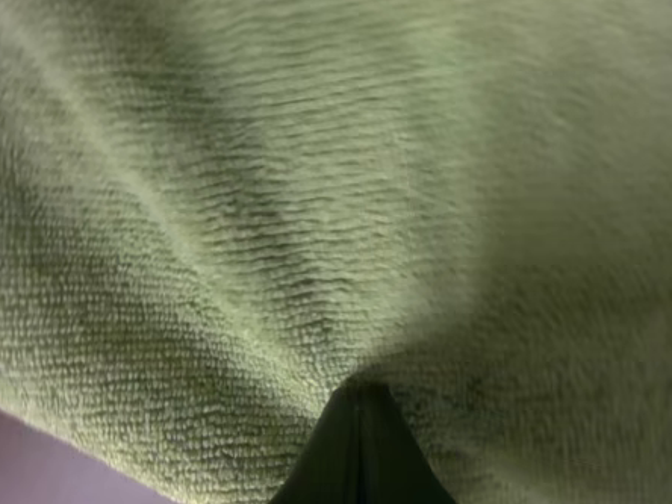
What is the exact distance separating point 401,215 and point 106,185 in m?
0.06

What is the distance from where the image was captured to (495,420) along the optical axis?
3.43 inches

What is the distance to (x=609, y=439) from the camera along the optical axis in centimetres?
8.5

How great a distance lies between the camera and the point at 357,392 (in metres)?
0.09

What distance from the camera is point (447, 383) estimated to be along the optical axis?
0.09 meters

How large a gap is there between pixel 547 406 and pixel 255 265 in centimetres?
5.7

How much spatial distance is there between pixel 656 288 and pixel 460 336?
34 millimetres

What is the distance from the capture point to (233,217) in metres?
0.09

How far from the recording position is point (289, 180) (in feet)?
0.28

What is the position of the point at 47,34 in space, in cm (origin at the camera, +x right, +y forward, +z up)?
(-5.1, 8.7, 3.8)

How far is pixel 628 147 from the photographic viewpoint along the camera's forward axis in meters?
0.08

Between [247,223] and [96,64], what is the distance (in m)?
0.04

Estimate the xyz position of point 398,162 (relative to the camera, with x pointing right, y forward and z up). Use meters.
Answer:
(0.011, 0.084, 0.015)

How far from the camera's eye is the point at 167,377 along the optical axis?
9.8 centimetres

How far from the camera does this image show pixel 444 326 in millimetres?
87

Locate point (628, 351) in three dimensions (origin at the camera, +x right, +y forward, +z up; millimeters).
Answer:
(51, 83, -17)

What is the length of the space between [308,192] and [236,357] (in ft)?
0.12
